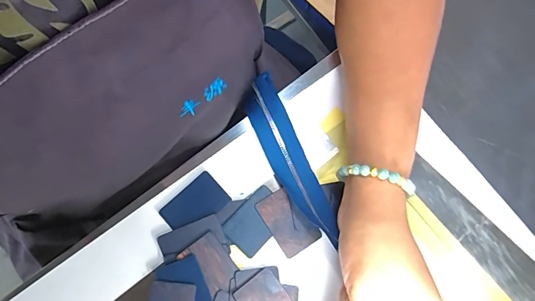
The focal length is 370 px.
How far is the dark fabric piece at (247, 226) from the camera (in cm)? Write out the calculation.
Edges: (271, 192), (228, 238)
Physical size ≈ 5.2 cm
Size in the image = √((271 − 228)² + (238 − 192)²) = 63 px
Depth = focal length × physical size / size in the image = 370 × 5.2 / 63 = 30.5 cm
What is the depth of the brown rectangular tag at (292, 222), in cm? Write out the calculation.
Edges: (270, 194), (306, 248)
Physical size ≈ 5.2 cm
Size in the image = √((306 − 270)² + (248 − 194)²) = 65 px
Depth = focal length × physical size / size in the image = 370 × 5.2 / 65 = 29.6 cm
